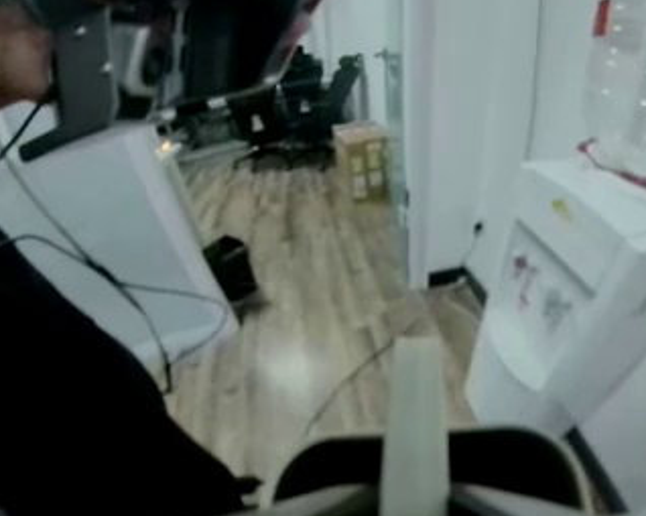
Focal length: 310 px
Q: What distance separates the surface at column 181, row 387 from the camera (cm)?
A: Close to 126.2 cm.
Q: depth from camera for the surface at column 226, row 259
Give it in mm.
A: Its depth is about 1538 mm.
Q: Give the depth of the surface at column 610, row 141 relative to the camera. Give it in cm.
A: 36.7 cm from the camera.
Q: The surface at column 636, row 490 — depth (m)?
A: 0.370 m.
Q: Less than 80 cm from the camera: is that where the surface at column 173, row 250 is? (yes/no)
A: no
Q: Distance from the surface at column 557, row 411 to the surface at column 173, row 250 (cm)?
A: ~138.4 cm
